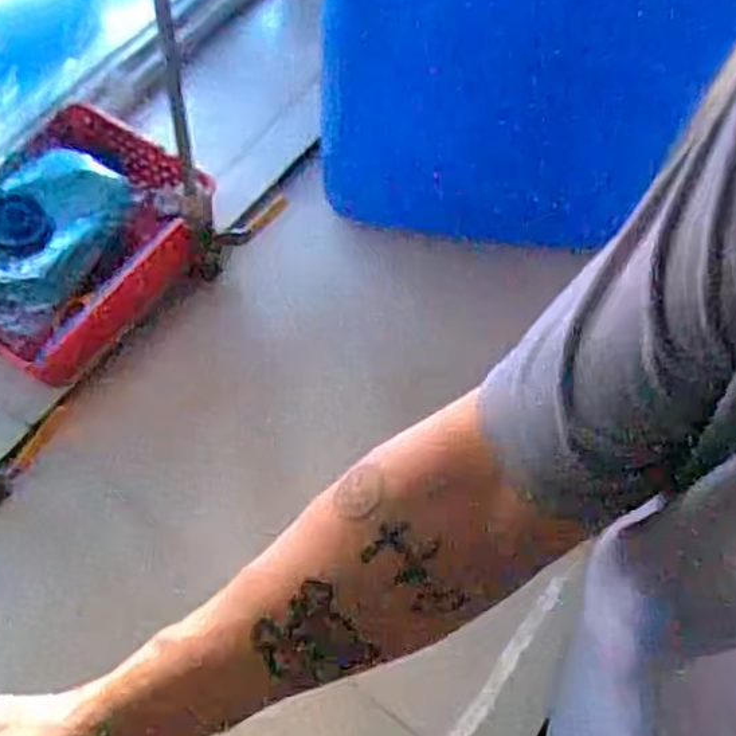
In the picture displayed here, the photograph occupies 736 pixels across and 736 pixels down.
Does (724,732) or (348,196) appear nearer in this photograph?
(724,732)

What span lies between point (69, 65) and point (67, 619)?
1.895ft

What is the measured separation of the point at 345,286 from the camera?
87.5 cm

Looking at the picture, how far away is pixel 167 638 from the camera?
0.418 m

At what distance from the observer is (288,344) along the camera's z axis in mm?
881

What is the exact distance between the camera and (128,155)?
87.9cm

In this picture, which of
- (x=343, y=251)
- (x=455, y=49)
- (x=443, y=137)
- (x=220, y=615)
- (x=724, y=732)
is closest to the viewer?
(x=724, y=732)

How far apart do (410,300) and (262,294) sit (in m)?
0.160

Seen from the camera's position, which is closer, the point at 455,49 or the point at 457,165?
the point at 455,49

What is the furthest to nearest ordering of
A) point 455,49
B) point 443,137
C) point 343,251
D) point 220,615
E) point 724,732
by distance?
point 343,251, point 443,137, point 455,49, point 220,615, point 724,732

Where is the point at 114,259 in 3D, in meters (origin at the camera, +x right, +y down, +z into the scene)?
(-0.253, -0.107, 0.828)

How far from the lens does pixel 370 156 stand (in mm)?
798

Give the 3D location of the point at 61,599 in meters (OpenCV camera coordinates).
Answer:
(-0.307, 0.231, 0.810)

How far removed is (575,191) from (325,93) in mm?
260

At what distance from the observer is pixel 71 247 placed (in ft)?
2.699

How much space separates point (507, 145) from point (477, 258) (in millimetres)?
140

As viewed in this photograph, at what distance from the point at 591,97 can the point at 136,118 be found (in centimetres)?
50.5

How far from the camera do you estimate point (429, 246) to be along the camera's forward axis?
87.7cm

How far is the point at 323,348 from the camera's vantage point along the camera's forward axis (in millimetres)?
894

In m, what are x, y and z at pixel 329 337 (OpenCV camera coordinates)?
(-0.042, -0.032, 0.892)

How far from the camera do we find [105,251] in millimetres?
829

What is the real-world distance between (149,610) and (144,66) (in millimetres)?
585
